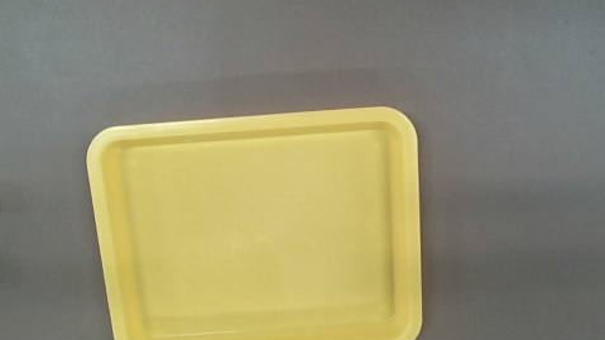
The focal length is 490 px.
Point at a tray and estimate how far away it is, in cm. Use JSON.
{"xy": [258, 235], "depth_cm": 53.1}
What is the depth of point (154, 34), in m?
0.494
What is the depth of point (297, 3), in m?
0.489
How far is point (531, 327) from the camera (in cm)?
55.2
